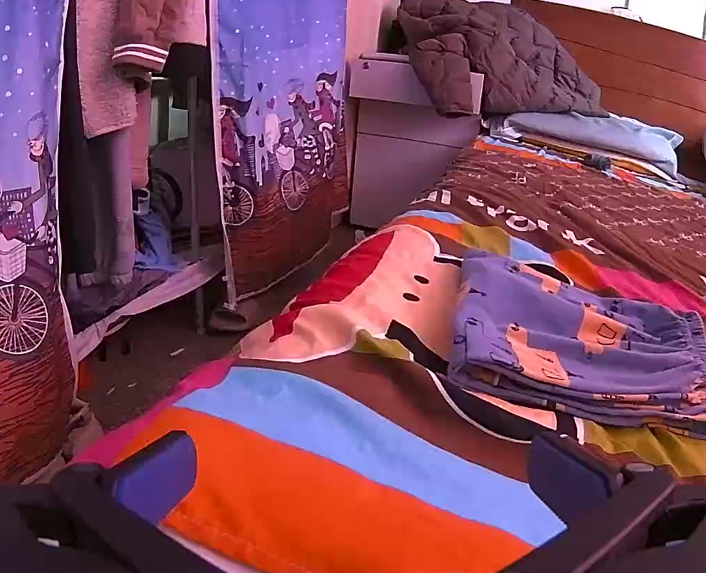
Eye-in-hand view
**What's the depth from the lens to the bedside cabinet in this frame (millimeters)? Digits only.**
1651

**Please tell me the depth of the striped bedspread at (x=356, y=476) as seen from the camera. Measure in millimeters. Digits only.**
201

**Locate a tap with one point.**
not found

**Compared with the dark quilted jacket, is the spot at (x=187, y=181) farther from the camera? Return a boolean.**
false

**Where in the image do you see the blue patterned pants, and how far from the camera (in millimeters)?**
(x=580, y=350), 352 millimetres

